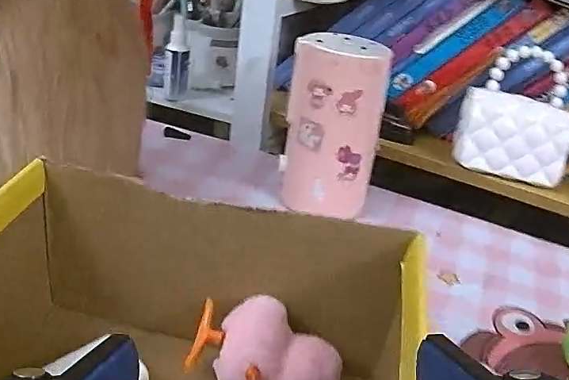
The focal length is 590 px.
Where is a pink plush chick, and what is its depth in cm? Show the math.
Pixel: (266, 366)
Opposite edges: (198, 330), (338, 379)
Apparent span = √((338 - 198)² + (379 - 330)²) = 148 px
Real span ≈ 9.0 cm
Distance = focal length · real span / apparent span = 590 · 9.0 / 148 = 35.9 cm
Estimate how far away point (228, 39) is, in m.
0.83
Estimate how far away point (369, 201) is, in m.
0.62
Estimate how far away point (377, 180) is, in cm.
70.4
